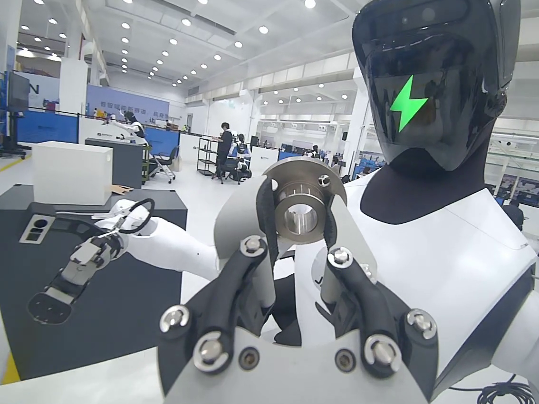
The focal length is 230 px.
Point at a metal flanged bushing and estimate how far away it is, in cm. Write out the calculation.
Location: (307, 184)
Edge pixels: (299, 157), (317, 240)
Size in pixels = √((317 − 299)² + (240 − 157)²) = 85 px
Physical size ≈ 5.1 cm
Distance = focal length × physical size / size in pixels = 230 × 5.1 / 85 = 13.8 cm
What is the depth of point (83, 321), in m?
1.014
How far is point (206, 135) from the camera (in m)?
7.192
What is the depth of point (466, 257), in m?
0.230
